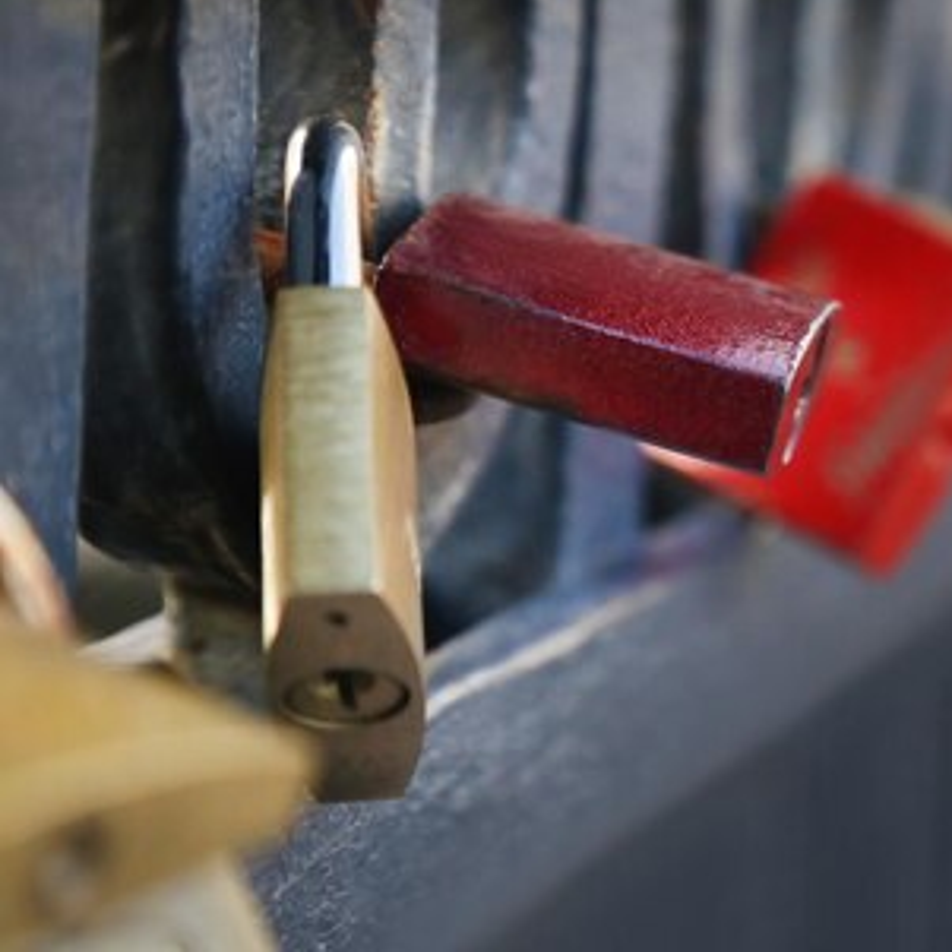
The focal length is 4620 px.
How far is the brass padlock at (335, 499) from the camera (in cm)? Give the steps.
Opposite edges: (327, 115), (348, 803)
Actual size ≈ 5.7 cm
Apparent size = √((348 - 327)² + (803 - 115)²) = 688 px
Distance from the camera = focal length × actual size / apparent size = 4620 × 5.7 / 688 = 38.3 cm
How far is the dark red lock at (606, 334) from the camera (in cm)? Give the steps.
Opposite edges: (381, 262), (814, 392)
Actual size ≈ 4.2 cm
Apparent size = √((814 - 381)² + (392 - 262)²) = 452 px
Distance from the camera = focal length × actual size / apparent size = 4620 × 4.2 / 452 = 42.9 cm
